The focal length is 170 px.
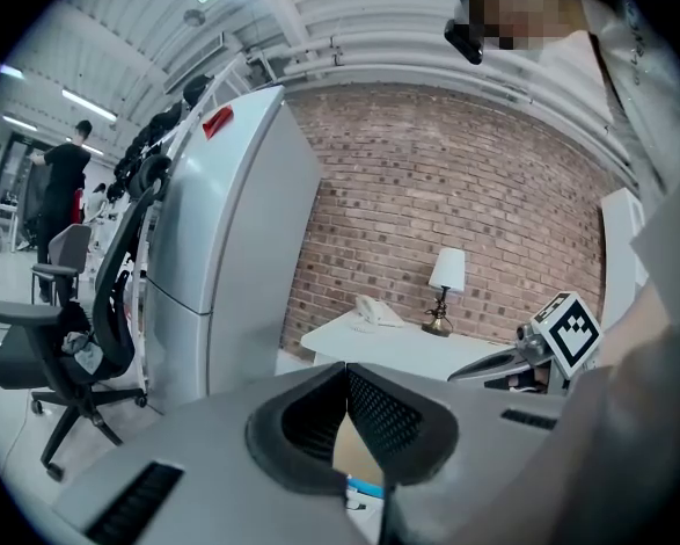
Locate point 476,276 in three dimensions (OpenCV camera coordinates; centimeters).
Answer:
(71.0, 1.6, 77.0)

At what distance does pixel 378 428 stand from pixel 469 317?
0.962 metres

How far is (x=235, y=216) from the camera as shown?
498mm

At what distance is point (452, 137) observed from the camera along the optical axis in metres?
0.850

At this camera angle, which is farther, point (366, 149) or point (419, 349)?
point (366, 149)

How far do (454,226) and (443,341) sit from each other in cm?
60.4

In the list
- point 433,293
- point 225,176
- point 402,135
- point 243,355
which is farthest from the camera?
point 402,135

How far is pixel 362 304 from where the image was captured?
29.31 inches

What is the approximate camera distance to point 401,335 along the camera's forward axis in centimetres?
56.7

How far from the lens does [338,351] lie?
33.6cm

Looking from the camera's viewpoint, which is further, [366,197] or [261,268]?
[366,197]

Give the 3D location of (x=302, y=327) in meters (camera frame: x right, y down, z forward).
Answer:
(-0.219, 0.323, 0.985)

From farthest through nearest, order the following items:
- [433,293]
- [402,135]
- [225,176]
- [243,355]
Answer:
1. [402,135]
2. [433,293]
3. [243,355]
4. [225,176]

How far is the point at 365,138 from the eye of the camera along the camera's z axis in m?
0.997

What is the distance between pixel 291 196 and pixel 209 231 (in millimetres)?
415

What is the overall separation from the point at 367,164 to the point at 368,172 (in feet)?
0.205

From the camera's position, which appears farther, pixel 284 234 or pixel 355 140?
pixel 355 140

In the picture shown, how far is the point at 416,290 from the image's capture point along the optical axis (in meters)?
0.848

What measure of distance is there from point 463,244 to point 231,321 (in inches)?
44.29

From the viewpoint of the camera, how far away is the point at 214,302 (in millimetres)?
486

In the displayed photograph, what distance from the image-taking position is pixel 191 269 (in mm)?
449

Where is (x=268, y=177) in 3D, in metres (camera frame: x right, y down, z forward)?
(-0.266, -0.352, 0.583)

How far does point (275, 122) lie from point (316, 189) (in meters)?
0.466
